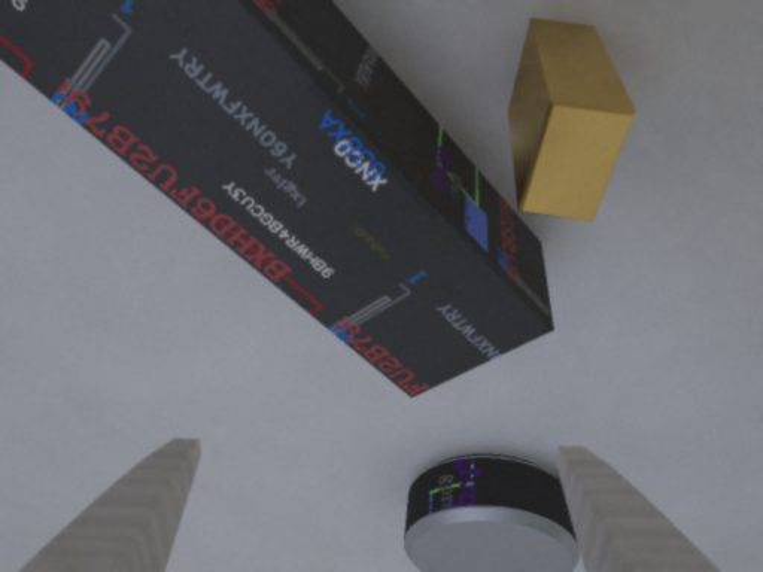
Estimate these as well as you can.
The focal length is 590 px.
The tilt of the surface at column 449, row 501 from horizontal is 90°.
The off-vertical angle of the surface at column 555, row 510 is 0°.
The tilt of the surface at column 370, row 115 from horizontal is 90°.
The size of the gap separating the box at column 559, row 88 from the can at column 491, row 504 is 17 centimetres.
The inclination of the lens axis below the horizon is 49°.
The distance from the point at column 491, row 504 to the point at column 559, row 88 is 20 centimetres.
